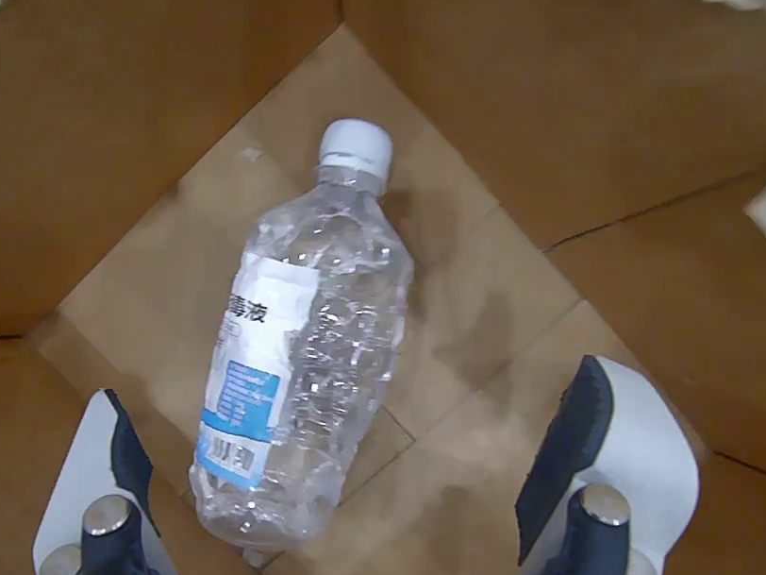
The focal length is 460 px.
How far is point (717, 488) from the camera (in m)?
0.21
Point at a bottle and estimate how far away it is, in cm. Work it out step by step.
Position in the image: (313, 321)
Edges: (253, 549), (366, 121)
Size in the image = √((366 − 253)² + (549 − 121)²) = 443 px
True size ≈ 18.5 cm
Depth = focal length × true size / size in the image = 460 × 18.5 / 443 = 19.2 cm
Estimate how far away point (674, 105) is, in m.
0.10
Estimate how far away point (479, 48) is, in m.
0.14
